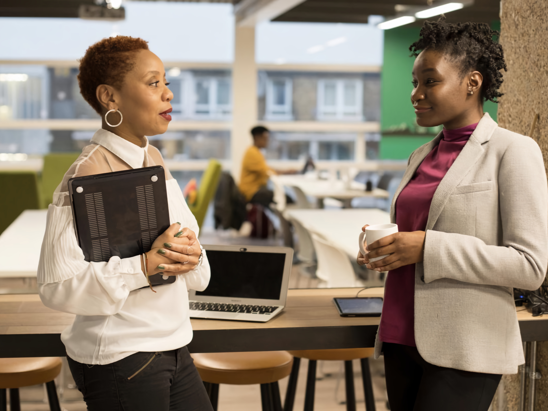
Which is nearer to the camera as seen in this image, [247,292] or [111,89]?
[111,89]

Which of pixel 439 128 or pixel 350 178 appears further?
pixel 439 128

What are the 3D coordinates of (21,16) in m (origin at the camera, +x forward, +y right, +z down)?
(8.64, -3.72, -2.78)

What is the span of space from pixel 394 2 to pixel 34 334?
7737 millimetres

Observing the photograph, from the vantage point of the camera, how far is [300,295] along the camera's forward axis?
2003 mm

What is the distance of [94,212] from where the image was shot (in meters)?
1.21

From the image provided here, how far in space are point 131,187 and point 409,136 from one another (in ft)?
28.3

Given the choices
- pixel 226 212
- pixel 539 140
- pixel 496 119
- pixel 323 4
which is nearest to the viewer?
pixel 539 140

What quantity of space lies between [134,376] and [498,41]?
1.62m

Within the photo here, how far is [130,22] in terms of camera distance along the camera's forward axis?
8900mm

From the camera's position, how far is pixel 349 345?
1.68m

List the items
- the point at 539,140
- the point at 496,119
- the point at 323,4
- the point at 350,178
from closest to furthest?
the point at 539,140
the point at 496,119
the point at 350,178
the point at 323,4

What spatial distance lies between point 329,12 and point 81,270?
8.66 m

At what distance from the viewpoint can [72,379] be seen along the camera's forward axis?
283cm

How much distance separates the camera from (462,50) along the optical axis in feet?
4.32

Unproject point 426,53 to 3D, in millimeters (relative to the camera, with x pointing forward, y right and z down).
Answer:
(1340, 350, -350)

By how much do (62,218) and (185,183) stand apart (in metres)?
8.06

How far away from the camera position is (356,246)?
3.25m

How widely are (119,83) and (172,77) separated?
26.5ft

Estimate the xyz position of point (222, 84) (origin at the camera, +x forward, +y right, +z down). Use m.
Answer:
(9.34, -0.82, -1.92)

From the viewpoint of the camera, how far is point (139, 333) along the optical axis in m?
1.26

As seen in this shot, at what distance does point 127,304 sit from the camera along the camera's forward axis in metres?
1.26

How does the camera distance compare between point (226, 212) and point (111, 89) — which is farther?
point (226, 212)
